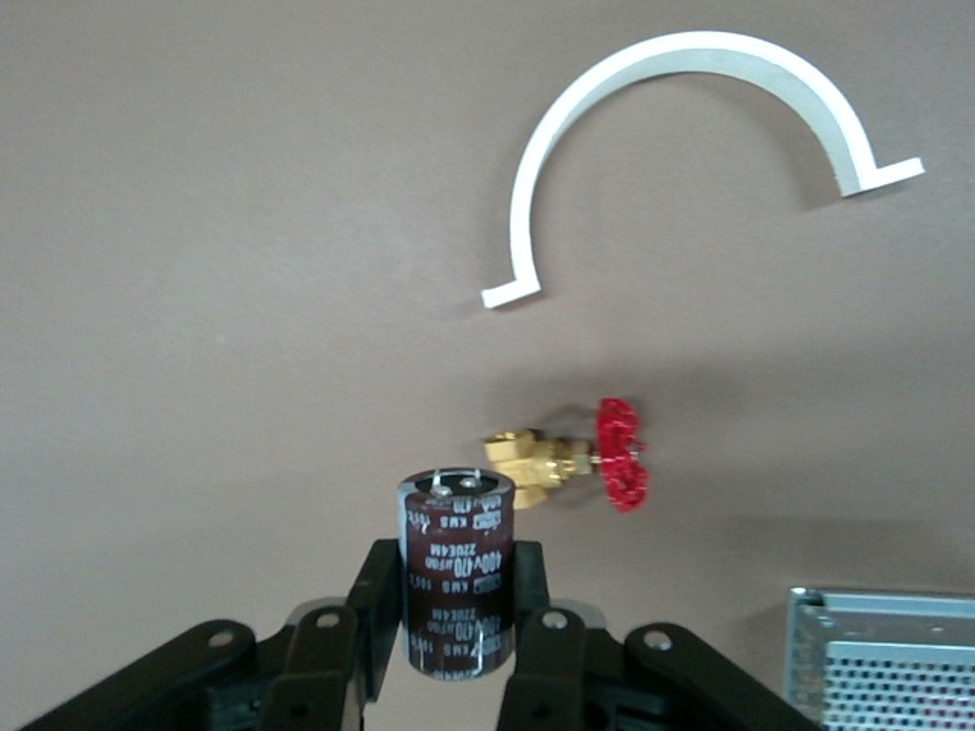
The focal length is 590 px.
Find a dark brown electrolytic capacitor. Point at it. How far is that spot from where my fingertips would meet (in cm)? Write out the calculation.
Where the fingertips would meet: pixel (455, 595), depth ≈ 16.4 cm
Dark brown electrolytic capacitor: pixel (456, 533), depth ≈ 13.6 cm
Forward = object depth - fingertip depth = 13.6 - 16.4 = -2.8 cm
Right of the fingertips ≈ 0.2 cm
Down from the fingertips ≈ -2.5 cm
Total distance = √(forward² + right² + down²) = √((-2.8)² + 0.2² + (-2.5)²) = 3.8 cm
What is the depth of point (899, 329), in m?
0.281
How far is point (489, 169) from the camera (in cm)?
29.0
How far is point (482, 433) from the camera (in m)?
0.302
